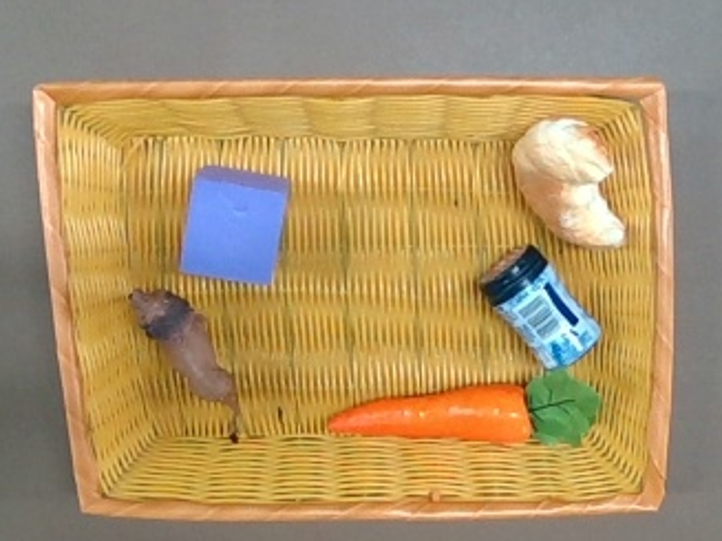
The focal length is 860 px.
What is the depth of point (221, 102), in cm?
53.0
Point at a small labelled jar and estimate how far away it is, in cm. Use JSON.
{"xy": [524, 290], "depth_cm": 56.2}
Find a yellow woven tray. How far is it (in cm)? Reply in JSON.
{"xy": [407, 204], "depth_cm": 59.6}
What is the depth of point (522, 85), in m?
0.525
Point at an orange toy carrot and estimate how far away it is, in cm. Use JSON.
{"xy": [553, 411], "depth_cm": 58.0}
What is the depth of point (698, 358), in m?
0.618
